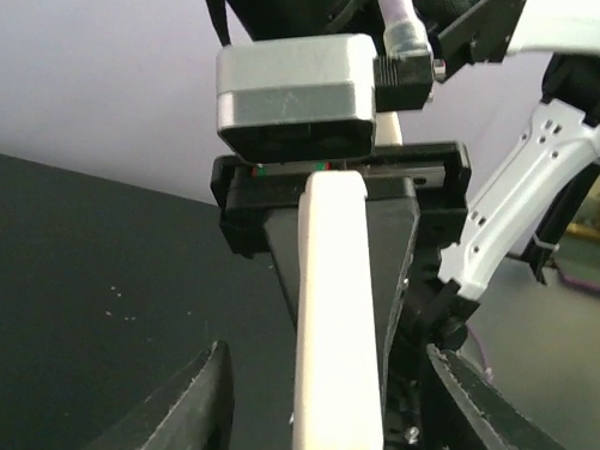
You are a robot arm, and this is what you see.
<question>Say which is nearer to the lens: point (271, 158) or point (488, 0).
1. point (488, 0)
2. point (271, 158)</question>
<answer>2</answer>
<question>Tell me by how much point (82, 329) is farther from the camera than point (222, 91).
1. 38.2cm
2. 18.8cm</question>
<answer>1</answer>
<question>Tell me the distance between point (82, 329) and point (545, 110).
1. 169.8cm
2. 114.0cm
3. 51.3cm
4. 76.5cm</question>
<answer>3</answer>
